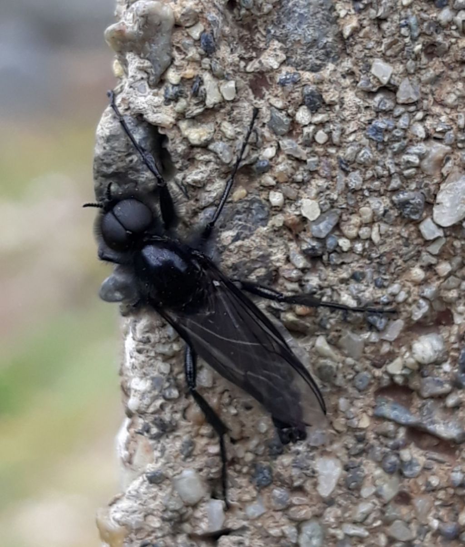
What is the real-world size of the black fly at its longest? Approximately 0.6 inches.
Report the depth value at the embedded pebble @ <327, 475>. Approximately 1.5 inches.
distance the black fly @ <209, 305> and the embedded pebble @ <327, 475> Approximately 0.3 inches.
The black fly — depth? Approximately 1.6 inches.
